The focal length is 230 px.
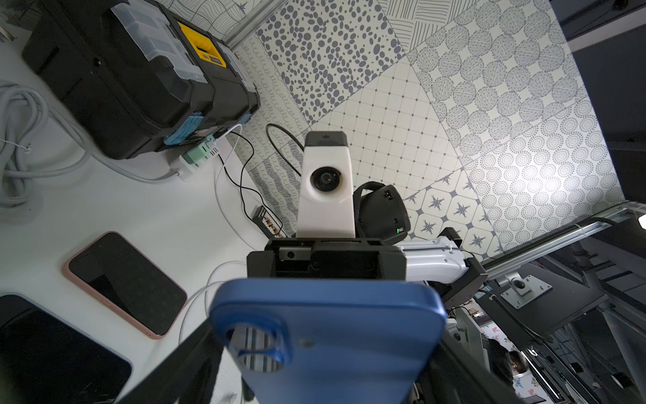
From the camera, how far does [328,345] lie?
0.241 ft

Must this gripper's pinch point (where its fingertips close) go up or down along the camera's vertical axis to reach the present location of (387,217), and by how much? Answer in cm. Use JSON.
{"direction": "up", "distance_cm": 2.9}

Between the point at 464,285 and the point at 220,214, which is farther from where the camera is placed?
the point at 220,214

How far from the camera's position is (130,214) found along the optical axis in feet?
1.205

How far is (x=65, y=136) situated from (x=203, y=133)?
221 mm

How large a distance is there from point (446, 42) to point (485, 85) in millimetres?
160

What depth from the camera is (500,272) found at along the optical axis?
2.429 feet

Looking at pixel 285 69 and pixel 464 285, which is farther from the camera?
pixel 285 69

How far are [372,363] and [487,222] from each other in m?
0.846

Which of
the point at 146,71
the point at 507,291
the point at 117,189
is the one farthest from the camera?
the point at 507,291

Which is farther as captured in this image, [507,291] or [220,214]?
[507,291]

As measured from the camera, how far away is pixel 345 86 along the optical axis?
71.0 centimetres

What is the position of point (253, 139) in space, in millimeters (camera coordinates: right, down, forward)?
(-231, -190, 795)

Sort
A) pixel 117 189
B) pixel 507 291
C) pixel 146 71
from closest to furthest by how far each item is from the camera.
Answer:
pixel 146 71
pixel 117 189
pixel 507 291

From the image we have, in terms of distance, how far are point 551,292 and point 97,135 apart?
113.2cm

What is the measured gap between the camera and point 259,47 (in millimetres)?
735

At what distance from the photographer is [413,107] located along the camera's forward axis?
2.259 ft

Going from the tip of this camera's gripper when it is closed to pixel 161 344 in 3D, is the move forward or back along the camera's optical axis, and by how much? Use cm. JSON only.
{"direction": "forward", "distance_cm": 22.0}

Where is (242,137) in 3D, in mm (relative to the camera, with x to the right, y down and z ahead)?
(-267, -196, 794)

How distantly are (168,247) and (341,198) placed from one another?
375 millimetres

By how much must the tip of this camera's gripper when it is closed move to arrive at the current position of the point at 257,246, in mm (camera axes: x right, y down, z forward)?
(-168, 76, 524)

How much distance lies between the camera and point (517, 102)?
644 millimetres

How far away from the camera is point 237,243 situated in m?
0.553

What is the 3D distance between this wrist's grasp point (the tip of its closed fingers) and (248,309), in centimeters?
4.1

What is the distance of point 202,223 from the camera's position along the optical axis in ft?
1.609

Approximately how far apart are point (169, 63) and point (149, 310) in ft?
1.094

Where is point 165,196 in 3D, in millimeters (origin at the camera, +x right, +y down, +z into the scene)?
(-300, -1, 443)
